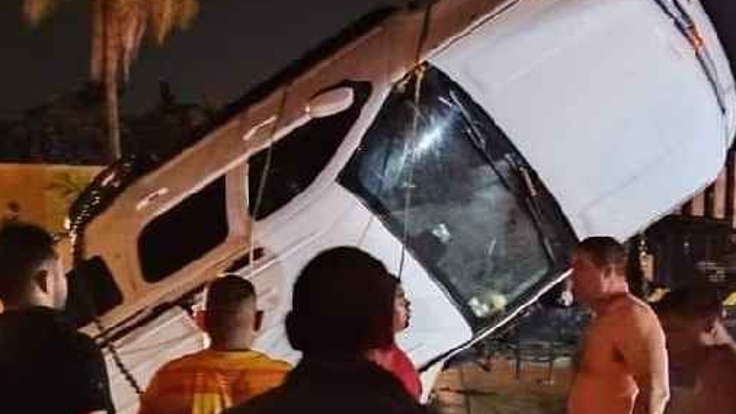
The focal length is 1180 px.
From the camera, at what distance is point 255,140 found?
548 cm

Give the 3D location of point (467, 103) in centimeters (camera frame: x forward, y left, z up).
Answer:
(545, -46, 48)

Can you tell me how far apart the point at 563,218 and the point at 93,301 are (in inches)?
90.3

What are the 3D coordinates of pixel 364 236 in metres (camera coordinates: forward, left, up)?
(5.47, 0.02, -0.13)

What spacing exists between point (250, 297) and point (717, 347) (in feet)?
4.88

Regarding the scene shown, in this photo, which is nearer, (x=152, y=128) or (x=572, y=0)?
(x=572, y=0)

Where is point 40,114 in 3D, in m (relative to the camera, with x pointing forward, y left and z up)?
(29.64, 8.07, 2.29)

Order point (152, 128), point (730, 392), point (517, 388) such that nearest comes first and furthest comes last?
point (730, 392), point (517, 388), point (152, 128)

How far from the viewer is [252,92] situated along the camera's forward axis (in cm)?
627

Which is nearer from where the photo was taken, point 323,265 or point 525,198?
point 323,265

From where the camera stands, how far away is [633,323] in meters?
4.22

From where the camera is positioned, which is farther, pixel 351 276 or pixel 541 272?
pixel 541 272

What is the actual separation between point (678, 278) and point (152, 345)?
4501mm

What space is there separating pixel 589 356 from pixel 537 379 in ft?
22.1

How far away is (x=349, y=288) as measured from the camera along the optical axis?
2.02 meters

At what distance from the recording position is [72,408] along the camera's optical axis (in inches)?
122

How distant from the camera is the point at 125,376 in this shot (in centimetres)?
548

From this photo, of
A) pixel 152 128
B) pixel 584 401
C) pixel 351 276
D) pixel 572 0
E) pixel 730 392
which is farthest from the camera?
pixel 152 128

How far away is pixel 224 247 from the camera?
542 centimetres

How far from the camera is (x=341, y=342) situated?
6.52 ft

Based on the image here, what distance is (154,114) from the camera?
91.2 ft

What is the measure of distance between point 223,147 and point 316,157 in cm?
52

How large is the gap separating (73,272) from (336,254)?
13.0ft
